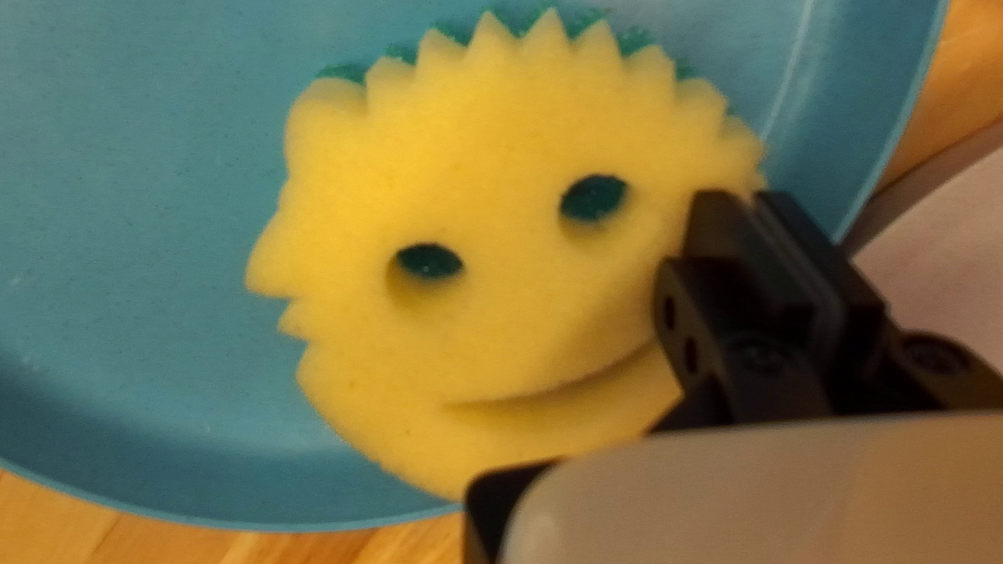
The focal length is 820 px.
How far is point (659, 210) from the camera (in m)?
0.15
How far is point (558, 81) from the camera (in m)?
0.14
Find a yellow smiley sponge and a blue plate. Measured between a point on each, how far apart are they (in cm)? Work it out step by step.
Yellow smiley sponge: pixel (499, 170), depth ~ 15.0 cm
Blue plate: pixel (2, 39), depth ~ 16.9 cm
Offset across the image ~ 10.4 cm
Depth offset = 16.9 - 15.0 = 1.9 cm
Straight-line distance = sqrt(offset across the image**2 + depth offset**2) = sqrt(10.4**2 + 1.9**2) = 10.6 cm
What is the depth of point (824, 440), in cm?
7.8
